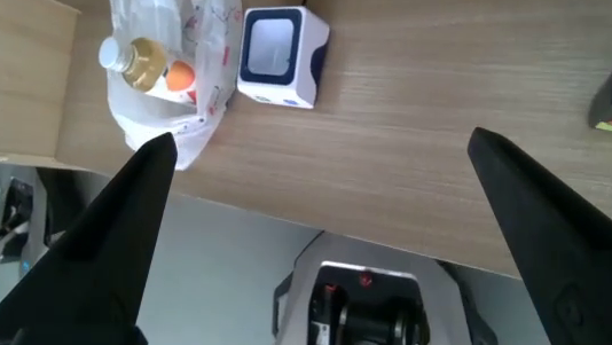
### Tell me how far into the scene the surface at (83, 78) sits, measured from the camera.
754 mm

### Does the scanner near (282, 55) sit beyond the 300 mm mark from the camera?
yes

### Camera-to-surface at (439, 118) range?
405 mm

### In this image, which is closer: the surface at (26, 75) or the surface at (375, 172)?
the surface at (375, 172)

